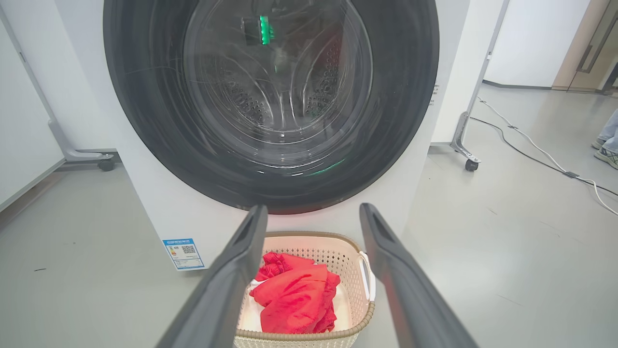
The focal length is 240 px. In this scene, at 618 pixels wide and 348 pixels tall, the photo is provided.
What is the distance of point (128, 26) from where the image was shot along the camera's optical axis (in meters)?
0.283

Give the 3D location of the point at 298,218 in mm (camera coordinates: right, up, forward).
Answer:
(-26, -68, 498)

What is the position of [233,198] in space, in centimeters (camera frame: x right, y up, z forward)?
(-14.8, -2.4, 44.6)

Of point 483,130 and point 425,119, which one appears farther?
point 483,130

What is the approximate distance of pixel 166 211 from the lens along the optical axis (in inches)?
18.42

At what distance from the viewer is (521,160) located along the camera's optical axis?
1.276 metres

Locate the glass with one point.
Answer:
(274, 82)

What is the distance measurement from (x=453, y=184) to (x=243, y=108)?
999 mm

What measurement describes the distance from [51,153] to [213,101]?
3.176 ft

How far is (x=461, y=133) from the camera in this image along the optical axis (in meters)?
1.092

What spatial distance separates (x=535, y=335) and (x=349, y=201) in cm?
59.4

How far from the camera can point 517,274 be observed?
706 mm

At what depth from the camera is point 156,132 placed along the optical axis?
356 mm

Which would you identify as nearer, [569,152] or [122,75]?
[122,75]

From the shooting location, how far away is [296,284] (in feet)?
1.394

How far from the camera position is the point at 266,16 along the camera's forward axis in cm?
33.5

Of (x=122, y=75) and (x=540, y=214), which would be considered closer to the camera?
(x=122, y=75)

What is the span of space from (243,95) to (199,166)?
144 mm
